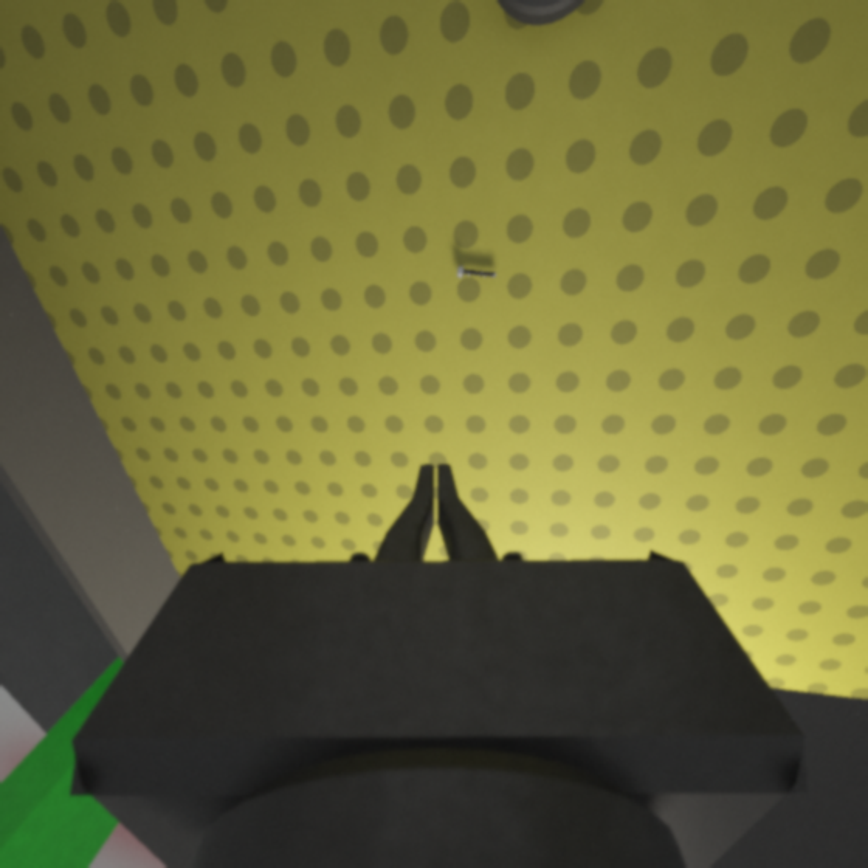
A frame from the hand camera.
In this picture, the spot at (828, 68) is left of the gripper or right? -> right
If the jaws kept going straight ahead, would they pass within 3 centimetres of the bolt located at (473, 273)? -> no
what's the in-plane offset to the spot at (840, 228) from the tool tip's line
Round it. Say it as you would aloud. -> right thirty-two centimetres, up seven centimetres
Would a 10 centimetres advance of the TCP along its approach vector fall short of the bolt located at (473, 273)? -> yes
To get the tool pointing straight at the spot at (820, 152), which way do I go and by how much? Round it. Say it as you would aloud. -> right twenty-nine centimetres, up twelve centimetres
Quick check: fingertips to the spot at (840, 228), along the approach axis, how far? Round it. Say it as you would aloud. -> twenty-four centimetres
